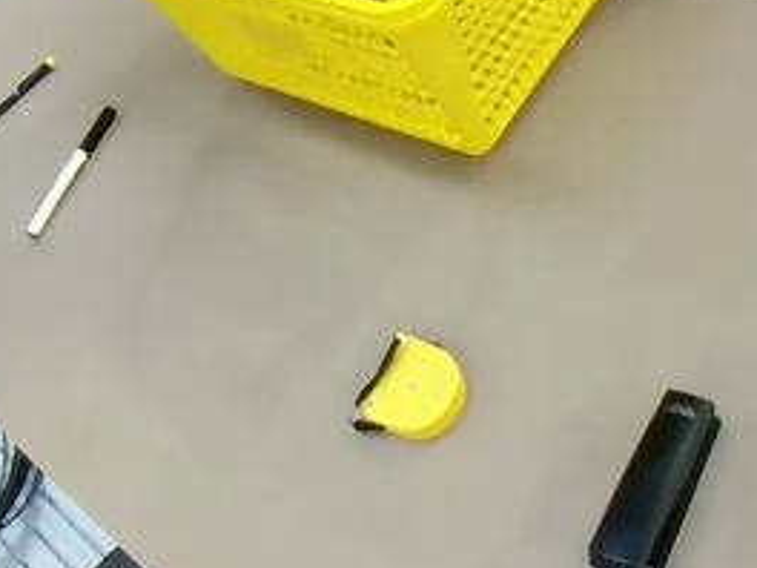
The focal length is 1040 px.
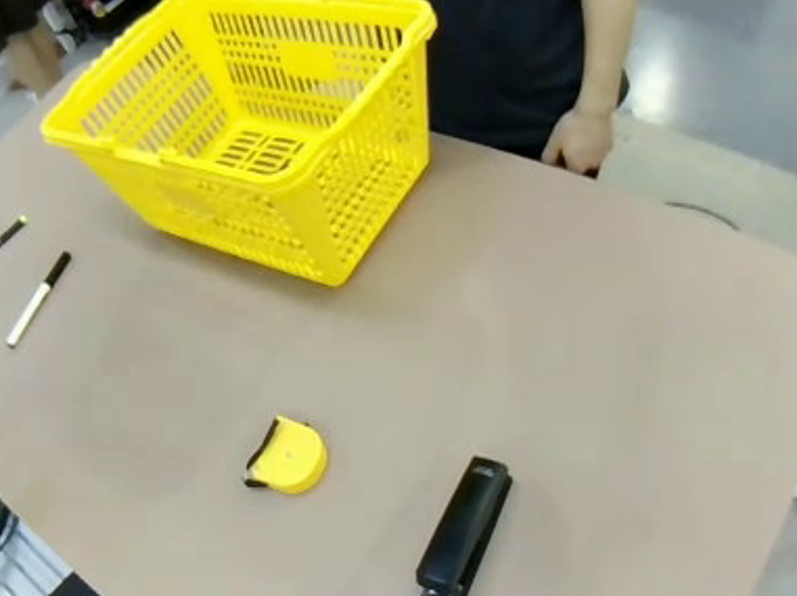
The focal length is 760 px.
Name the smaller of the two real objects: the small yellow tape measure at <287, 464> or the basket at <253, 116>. small yellow tape measure
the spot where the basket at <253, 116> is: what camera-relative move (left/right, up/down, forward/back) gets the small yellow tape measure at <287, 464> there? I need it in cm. left by 7.3, then up by 40.2, then forward by 26.5
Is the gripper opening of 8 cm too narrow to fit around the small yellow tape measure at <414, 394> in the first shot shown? No.
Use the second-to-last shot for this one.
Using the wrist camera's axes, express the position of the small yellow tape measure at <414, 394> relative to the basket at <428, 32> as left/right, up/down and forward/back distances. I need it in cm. left by 1.0, then down by 21.2, then forward by 3.2
